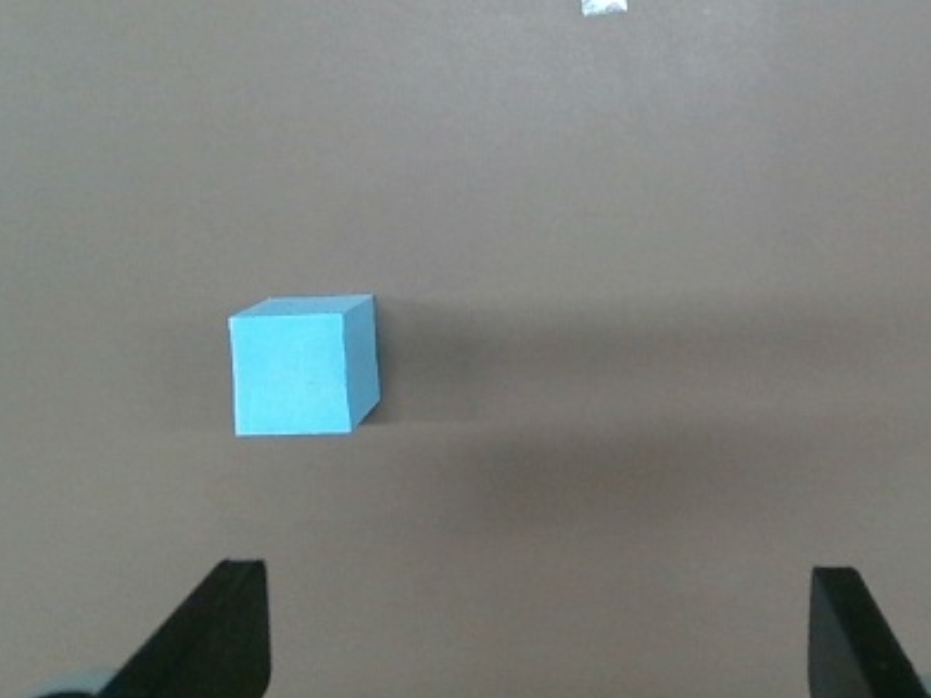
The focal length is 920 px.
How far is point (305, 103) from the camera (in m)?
0.500
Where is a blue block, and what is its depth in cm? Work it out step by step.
Location: (300, 350)
Edge pixels: (233, 368), (375, 363)
Apparent size = sqrt((375 - 233)**2 + (368 - 363)**2) = 142 px
Real size ~ 7.2 cm
Depth = focal length * real size / apparent size = 920 * 7.2 / 142 = 46.6 cm
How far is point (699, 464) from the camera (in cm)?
52.6
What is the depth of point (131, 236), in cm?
51.1
